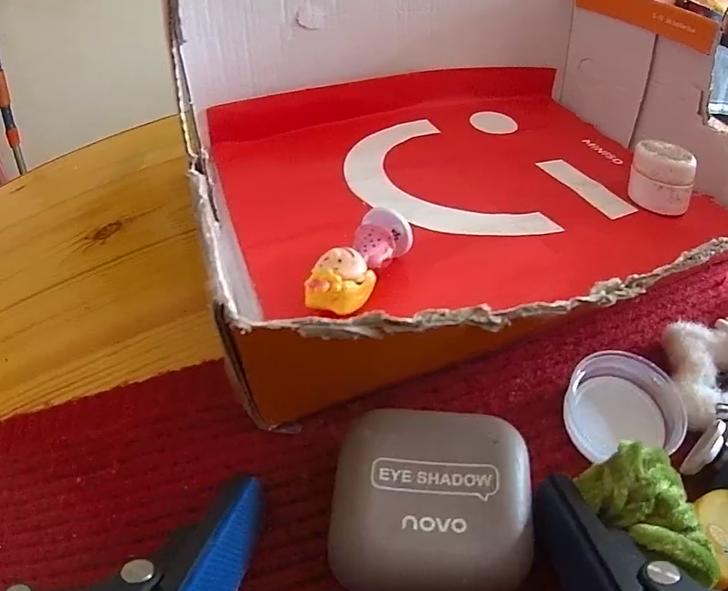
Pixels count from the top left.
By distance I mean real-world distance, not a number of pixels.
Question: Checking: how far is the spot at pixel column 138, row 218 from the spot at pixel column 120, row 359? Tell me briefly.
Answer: Best guess: 4.0 inches.

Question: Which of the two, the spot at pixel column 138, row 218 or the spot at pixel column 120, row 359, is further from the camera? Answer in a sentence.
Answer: The spot at pixel column 138, row 218 is the more distant one.

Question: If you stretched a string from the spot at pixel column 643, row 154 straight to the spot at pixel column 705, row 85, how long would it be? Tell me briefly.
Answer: Best guess: 3.2 inches.

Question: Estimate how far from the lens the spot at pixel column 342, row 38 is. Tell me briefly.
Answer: The depth is 9.9 inches.

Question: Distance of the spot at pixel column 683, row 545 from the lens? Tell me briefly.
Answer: Maybe 2.8 inches.

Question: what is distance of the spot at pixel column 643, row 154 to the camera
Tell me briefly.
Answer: It's about 7.7 inches away.

